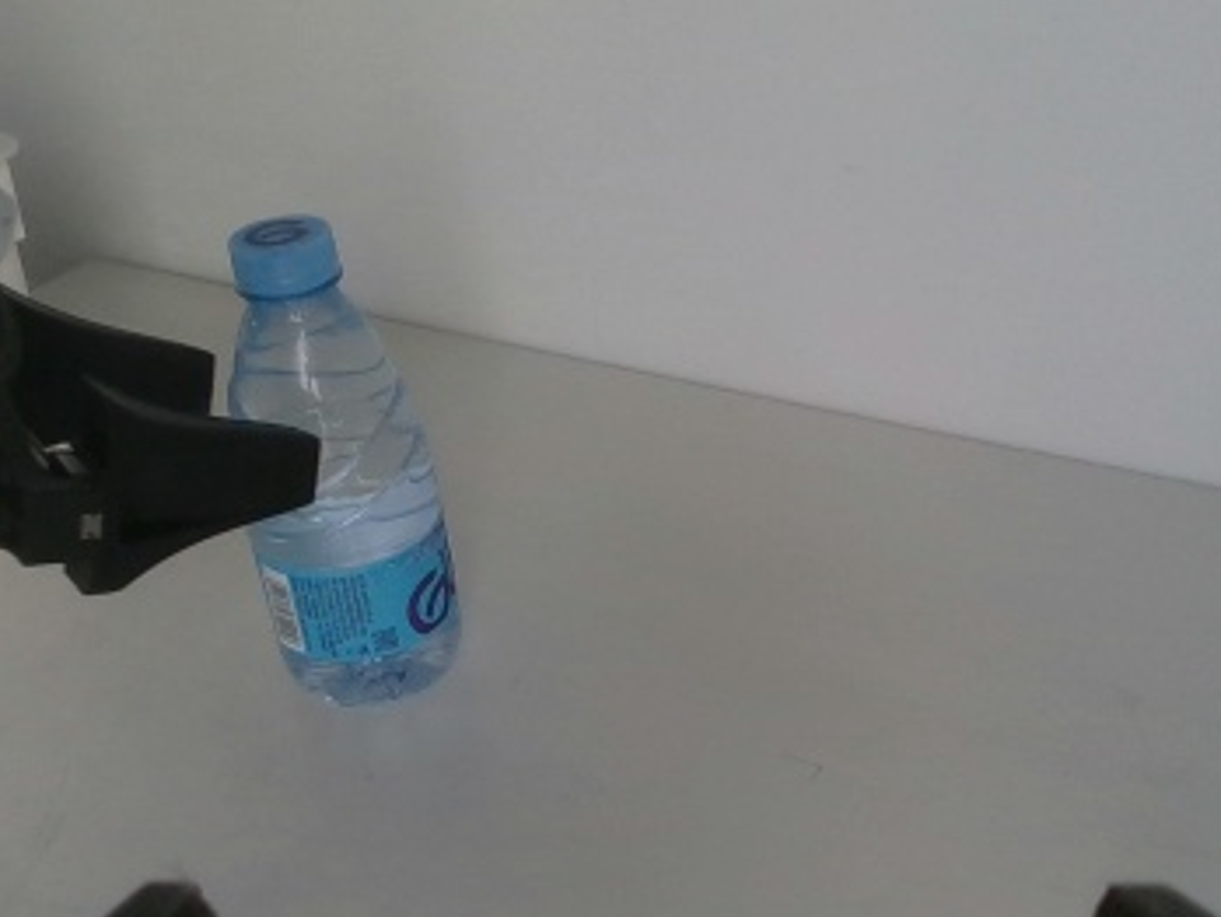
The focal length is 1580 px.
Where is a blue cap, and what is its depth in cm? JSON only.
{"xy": [285, 246], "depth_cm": 47.2}
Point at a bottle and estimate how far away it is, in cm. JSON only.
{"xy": [355, 554], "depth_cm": 50.8}
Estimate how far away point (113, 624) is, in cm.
60.9
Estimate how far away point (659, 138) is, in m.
0.662
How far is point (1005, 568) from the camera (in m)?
0.583
